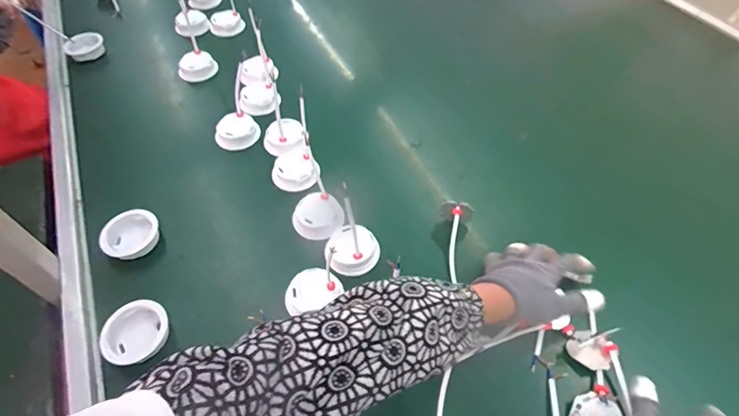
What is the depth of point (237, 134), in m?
0.67
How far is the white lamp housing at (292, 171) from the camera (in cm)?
64.0
